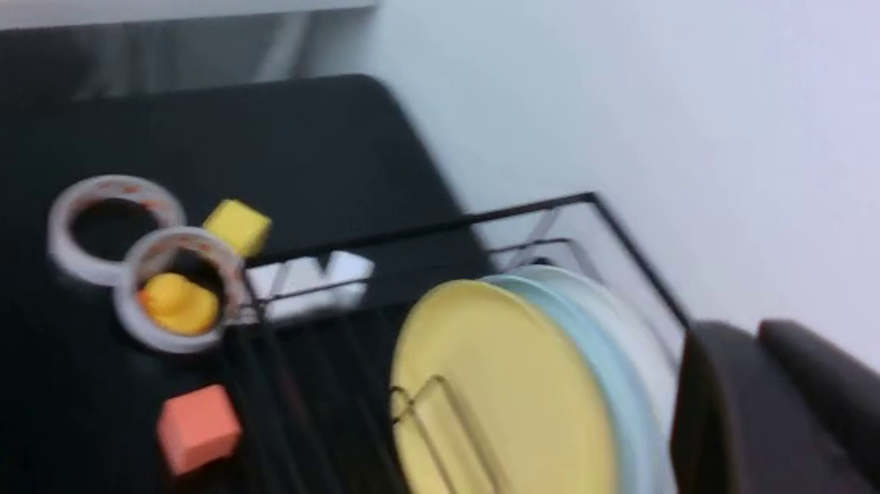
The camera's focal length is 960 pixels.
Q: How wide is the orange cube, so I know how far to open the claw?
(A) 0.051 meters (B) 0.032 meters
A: (A) 0.051 meters
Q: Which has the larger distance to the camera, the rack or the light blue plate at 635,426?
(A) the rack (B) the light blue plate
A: (A) the rack
